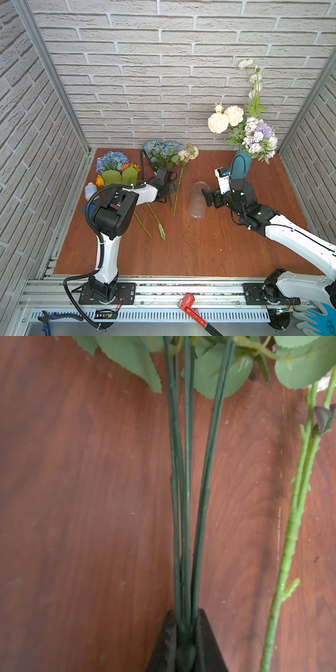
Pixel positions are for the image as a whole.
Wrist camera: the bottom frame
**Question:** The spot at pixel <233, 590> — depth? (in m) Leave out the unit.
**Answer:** 0.108

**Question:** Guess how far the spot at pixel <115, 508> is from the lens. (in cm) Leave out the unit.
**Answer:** 9.9

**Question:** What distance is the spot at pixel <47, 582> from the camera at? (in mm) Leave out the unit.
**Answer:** 86

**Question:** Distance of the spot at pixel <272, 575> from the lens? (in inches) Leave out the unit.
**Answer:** 4.6

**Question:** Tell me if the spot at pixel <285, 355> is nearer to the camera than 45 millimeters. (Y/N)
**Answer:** N.

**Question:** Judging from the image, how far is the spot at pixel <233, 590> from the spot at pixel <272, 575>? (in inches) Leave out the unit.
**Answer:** 1.3

